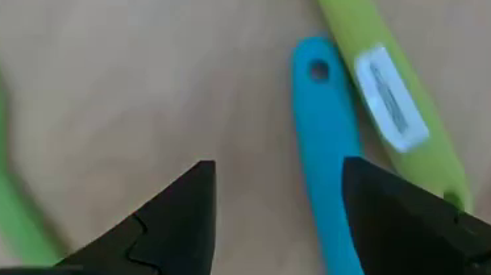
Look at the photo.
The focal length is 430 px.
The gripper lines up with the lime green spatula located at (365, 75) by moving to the right.
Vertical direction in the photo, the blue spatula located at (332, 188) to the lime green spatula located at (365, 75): up.
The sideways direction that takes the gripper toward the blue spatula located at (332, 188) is right.
